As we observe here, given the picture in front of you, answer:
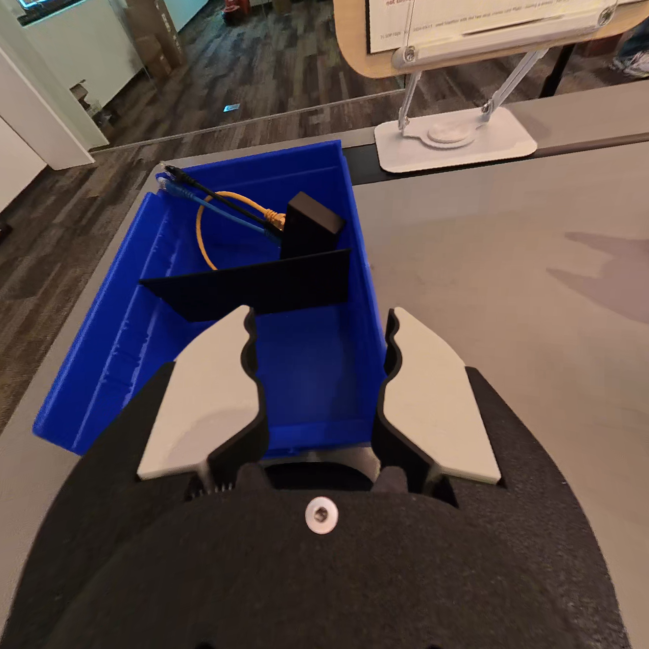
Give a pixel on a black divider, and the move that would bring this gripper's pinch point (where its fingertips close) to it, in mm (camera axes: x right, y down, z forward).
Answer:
(252, 284), offset (-68, -30, 116)

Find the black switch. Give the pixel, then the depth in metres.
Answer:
(308, 224), 0.254 metres

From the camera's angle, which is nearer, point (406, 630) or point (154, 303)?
point (406, 630)

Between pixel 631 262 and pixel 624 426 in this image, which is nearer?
pixel 624 426

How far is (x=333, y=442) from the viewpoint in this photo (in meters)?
0.18

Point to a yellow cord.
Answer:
[199, 228]

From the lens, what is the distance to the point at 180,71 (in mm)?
3671

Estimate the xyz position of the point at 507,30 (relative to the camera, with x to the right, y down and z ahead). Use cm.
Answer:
(18.6, -30.0, 27.8)

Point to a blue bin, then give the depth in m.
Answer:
[115,354], 0.216 m

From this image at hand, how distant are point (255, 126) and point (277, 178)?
2.59 meters

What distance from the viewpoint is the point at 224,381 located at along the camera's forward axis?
0.08 metres

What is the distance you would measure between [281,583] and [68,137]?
137.28 inches

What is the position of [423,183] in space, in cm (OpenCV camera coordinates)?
(14.4, -20.5, 39.6)

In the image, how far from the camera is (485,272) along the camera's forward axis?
0.976ft

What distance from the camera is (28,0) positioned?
2.49 meters

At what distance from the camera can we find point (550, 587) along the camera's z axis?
0.146ft

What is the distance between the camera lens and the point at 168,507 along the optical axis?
0.05 meters

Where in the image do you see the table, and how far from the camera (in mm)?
(508, 281), 288 mm

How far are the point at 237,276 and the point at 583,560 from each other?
0.828 feet

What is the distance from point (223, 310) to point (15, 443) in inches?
9.41

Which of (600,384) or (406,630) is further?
(600,384)

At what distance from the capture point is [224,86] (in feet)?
10.01
